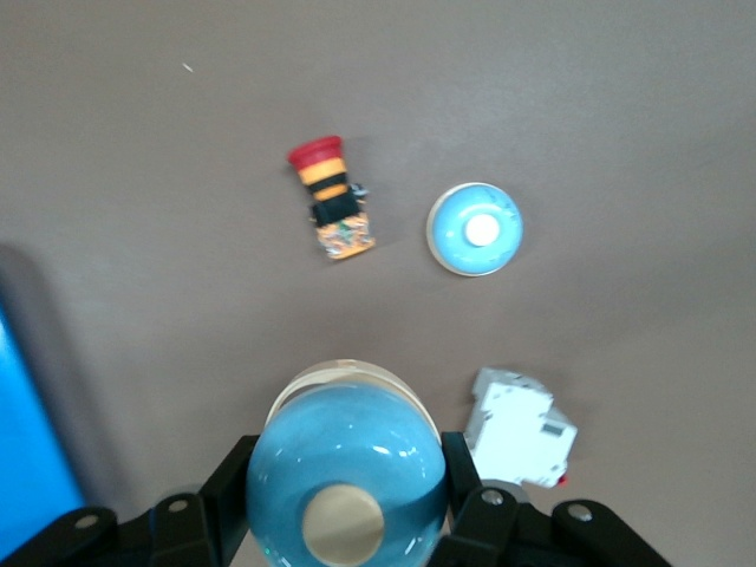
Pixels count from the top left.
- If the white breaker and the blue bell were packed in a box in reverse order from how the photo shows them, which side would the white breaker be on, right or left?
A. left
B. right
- A
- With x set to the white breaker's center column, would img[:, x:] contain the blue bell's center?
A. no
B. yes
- A
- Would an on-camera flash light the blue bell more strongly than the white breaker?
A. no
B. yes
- B
